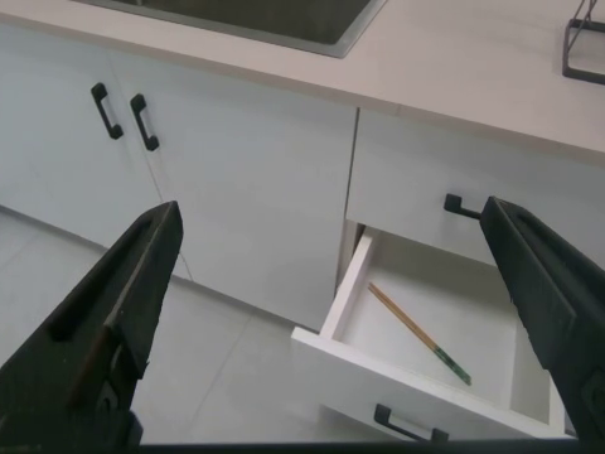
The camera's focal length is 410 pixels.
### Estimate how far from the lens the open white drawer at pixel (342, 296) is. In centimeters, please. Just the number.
62.9

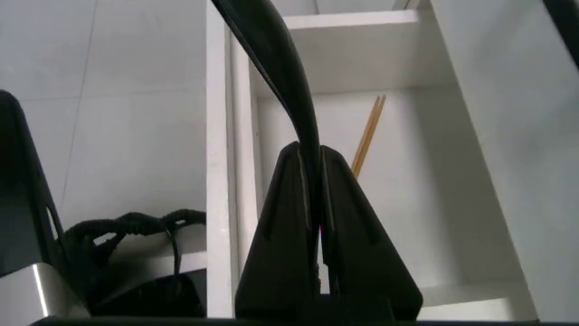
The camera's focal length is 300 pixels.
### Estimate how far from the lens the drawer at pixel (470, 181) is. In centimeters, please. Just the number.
40.8

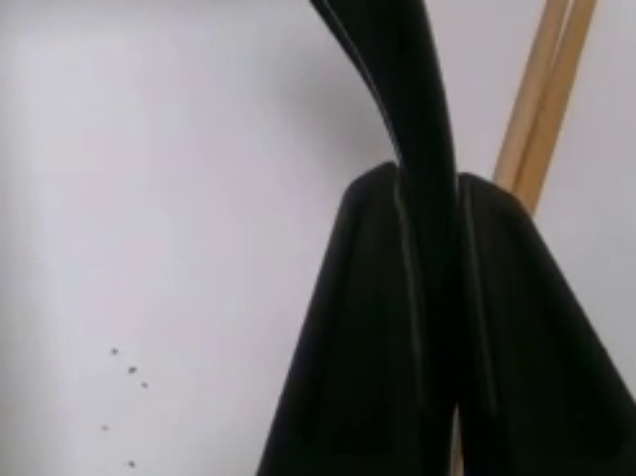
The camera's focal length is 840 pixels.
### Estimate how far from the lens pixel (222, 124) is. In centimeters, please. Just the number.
21.4

